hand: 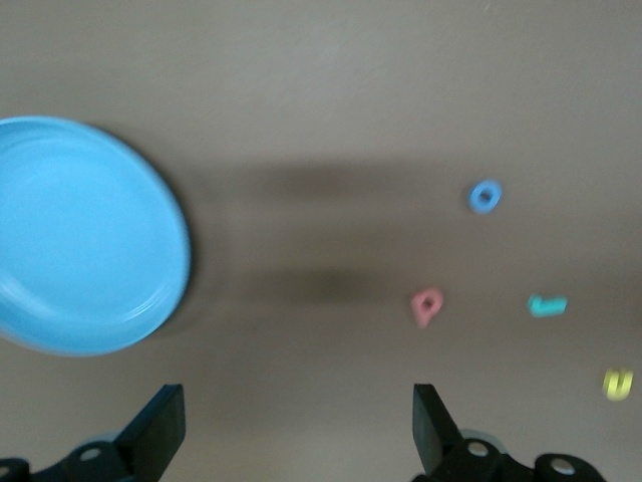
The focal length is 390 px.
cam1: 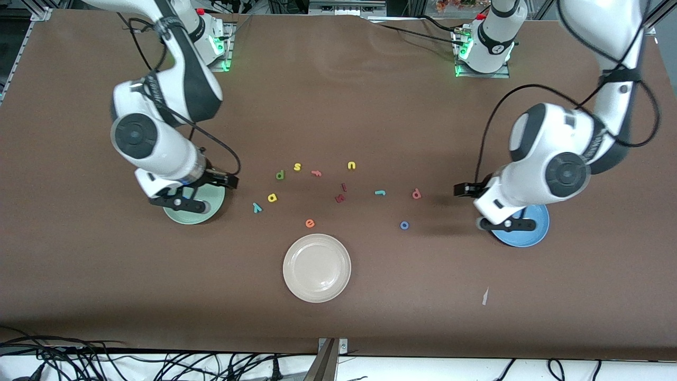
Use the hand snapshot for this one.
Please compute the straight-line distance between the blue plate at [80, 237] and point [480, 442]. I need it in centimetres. 33.9 cm
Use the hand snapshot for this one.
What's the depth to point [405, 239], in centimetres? 34.4 cm
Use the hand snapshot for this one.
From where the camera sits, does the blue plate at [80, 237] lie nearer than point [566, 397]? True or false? true
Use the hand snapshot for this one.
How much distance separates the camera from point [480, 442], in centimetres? 10.6 cm
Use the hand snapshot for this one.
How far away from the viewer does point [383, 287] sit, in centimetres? 35.8 cm
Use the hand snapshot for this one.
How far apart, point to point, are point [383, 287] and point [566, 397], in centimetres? 23.6 cm
